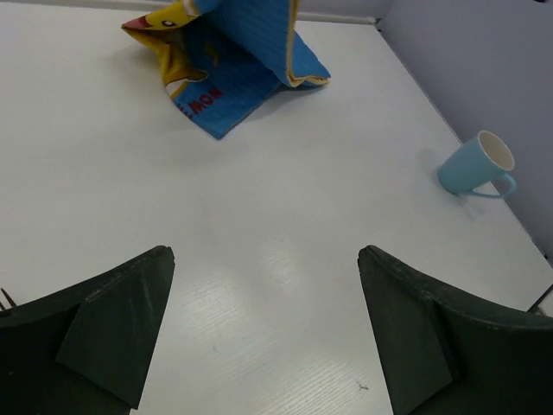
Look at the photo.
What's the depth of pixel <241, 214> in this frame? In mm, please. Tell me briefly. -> Depth: 427 mm.
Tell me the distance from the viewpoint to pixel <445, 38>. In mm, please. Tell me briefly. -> About 764 mm.
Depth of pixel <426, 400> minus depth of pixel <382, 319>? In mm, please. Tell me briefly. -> About -34 mm.
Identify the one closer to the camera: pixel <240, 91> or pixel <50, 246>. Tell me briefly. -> Should be pixel <50, 246>.
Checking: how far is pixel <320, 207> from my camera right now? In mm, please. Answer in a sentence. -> It's about 487 mm away.
